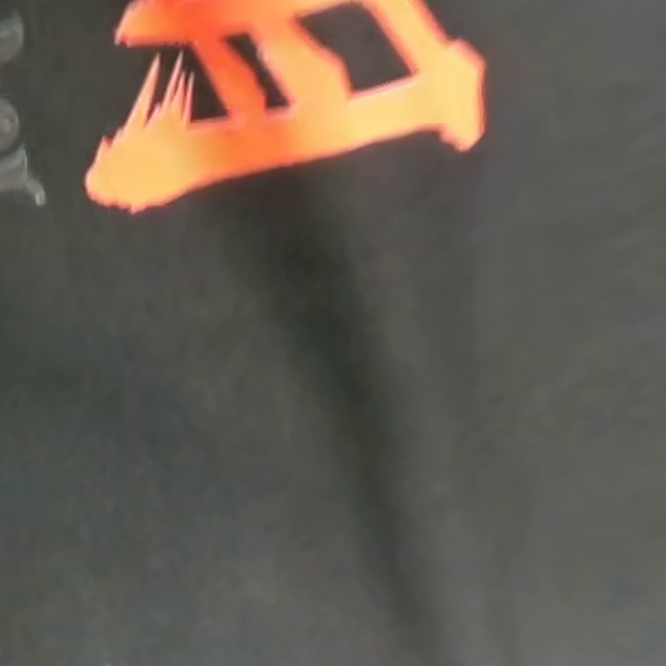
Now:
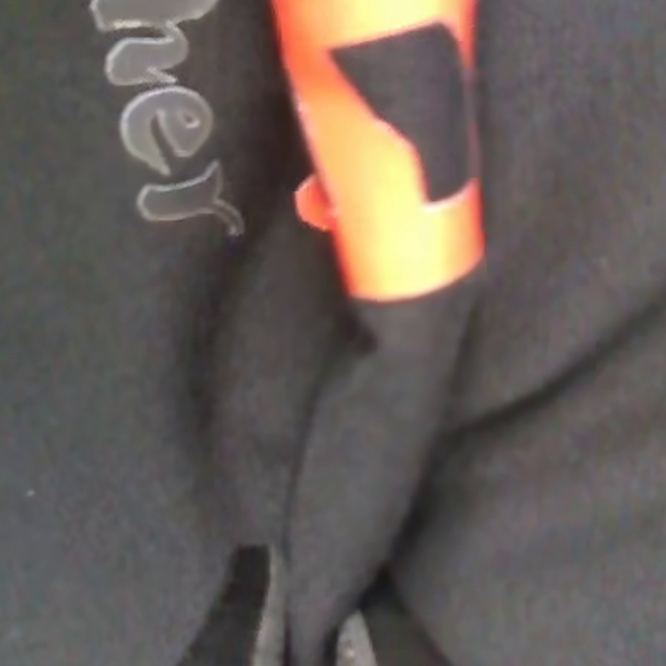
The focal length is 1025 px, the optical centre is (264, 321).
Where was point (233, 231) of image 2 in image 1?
[37, 201]
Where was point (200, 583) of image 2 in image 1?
[11, 474]
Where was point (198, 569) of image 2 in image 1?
[9, 463]
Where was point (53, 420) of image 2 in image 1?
out of view
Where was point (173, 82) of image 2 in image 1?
out of view
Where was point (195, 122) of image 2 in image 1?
[9, 126]
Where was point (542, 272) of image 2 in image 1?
[251, 232]
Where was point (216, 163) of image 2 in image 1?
[23, 154]
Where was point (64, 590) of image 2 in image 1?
out of view
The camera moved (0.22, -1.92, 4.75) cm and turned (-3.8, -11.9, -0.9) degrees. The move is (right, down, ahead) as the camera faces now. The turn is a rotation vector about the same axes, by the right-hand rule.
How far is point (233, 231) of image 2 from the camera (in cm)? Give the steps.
In image 1: (37, 201)
Lens distortion: small
Corrected for the turn = (37, 201) rotated by (3.8, 11.9, 0.9) degrees = (255, 133)
Disparity in y = 133 - 231 = -98 px
Pixels from centre = 133 - 321 = -188 px
Depth = (focal length * move down - pixels from centre * move ahead) / disparity = (1025 * (-1.92) - (-188) * 4.75) / (-98) = (-1968 - (-893)) / (-98) = -1075 / (-98) = 11.0 cm
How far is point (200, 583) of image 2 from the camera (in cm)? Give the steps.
In image 1: (11, 474)
Lens distortion: small
Corrected for the turn = (11, 474) rotated by (3.8, 11.9, 0.9) degrees = (228, 399)
Disparity in y = 399 - 583 = -184 px
Pixels from centre = 399 - 321 = 78 px
Depth = (focal length * move down - pixels from centre * move ahead) / disparity = (1025 * (-1.92) - 78 * 4.75) / (-184) = (-1968 - 370.5) / (-184) = -2338.5 / (-184) = 12.7 cm
